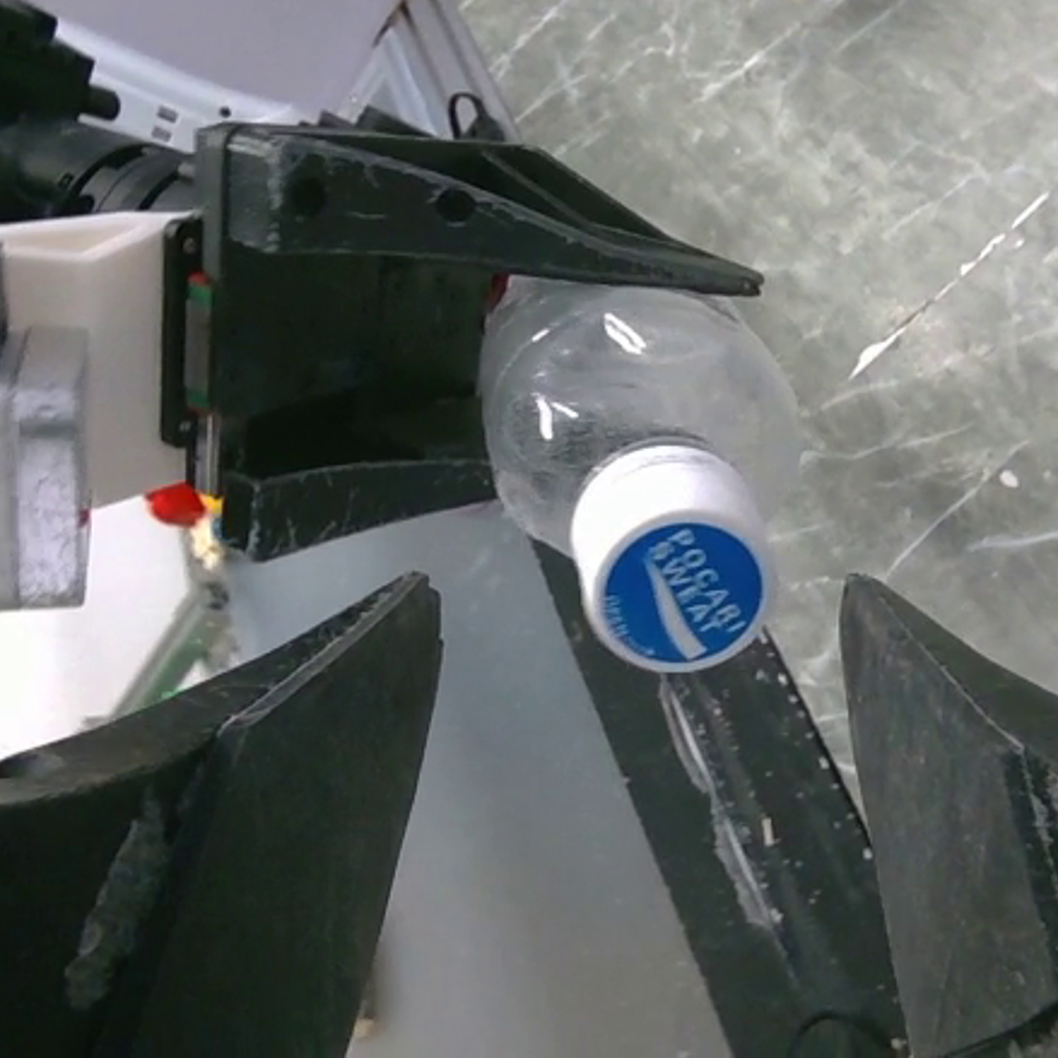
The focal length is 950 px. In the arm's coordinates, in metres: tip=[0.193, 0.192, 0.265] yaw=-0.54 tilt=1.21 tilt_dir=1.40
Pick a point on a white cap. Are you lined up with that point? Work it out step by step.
White cap: at (668, 533)
Spot straight below the gripper: (639, 592)
Offset right in the image ≈ 0.014 m
Offset up in the image ≈ 0.007 m
Image right, in the arm's axes = (cos(yaw), sin(yaw)) = (cos(-0.54), sin(-0.54)) = (0.858, -0.514)
Image up, in the arm's axes = (-sin(yaw), cos(yaw)) = (0.514, 0.858)
Move = offset right × image right + offset up × image up = 0.014 × (0.858, -0.514) + 0.007 × (0.514, 0.858) = (0.016, -0.001) m
Target = tip + move = (0.193, 0.192) + (0.016, -0.001) = (0.209, 0.191) m
Length of the move = √(0.016² + (-0.001)²) = 0.016 m
Lined up (within 0.02 m)? 0.016 < 0.02, so yes
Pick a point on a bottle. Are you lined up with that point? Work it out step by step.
Bottle: at (642, 430)
Spot straight below the gripper: (639, 592)
Offset right in the image ≈ -0.012 m
Offset up in the image ≈ 0.030 m
Image right, in the arm's axes = (cos(yaw), sin(yaw)) = (cos(-0.54), sin(-0.54)) = (0.858, -0.514)
Image up, in the arm's axes = (-sin(yaw), cos(yaw)) = (0.514, 0.858)
Move = offset right × image right + offset up × image up = -0.012 × (0.858, -0.514) + 0.030 × (0.514, 0.858) = (0.005, 0.032) m
Target = tip + move = (0.193, 0.192) + (0.005, 0.032) = (0.198, 0.224) m
Length of the move = √(0.005² + 0.032²) = 0.032 m
Lined up (within 0.02 m)? 0.032 ≥ 0.02, so no
